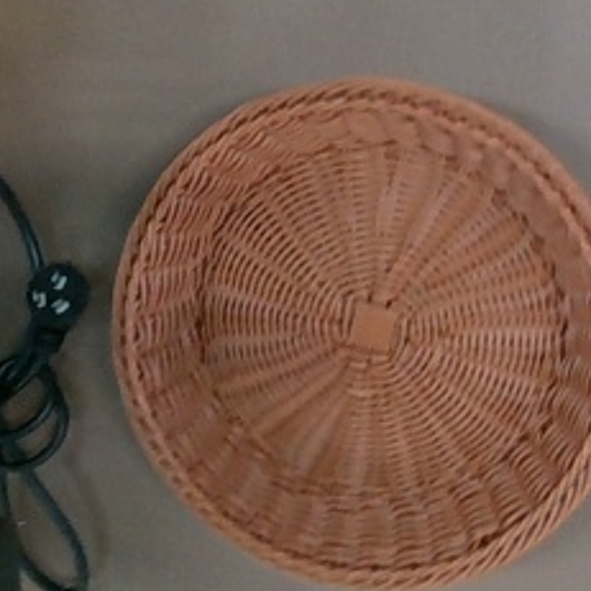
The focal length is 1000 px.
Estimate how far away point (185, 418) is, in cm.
59.0
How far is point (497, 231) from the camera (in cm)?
56.5
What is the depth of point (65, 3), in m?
0.596
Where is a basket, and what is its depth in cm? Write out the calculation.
Position in the image: (377, 331)
Opposite edges: (373, 80), (373, 589)
Size in pixels = 589 − 80 = 509 px
Actual size ≈ 28.9 cm
Distance = focal length × actual size ÷ size in pixels = 1000 × 28.9 ÷ 509 = 56.8 cm
